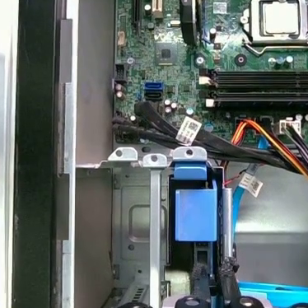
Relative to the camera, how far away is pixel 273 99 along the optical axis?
0.927 ft

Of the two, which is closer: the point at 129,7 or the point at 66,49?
the point at 66,49

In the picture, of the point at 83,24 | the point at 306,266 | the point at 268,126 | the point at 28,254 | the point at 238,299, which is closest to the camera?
the point at 238,299

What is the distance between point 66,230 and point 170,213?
5.1 centimetres

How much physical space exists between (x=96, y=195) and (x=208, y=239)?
136mm

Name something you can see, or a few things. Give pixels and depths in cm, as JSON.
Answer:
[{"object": "metal drive cage", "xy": [136, 223], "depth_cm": 32.2}]

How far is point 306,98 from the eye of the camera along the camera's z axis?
267mm

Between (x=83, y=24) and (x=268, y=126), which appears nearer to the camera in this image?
(x=83, y=24)

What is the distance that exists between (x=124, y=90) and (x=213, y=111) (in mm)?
86

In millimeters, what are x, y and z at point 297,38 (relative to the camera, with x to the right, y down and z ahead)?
(134, -108, 289)

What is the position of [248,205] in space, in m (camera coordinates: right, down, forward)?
(0.092, 0.050, 0.311)

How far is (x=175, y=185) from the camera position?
0.548 feet

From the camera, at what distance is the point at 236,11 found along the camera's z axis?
30.2 cm

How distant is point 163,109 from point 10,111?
0.529ft

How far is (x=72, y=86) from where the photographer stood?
165 mm

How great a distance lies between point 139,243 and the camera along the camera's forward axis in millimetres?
321

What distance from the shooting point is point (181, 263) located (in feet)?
0.553

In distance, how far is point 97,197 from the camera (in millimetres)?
276
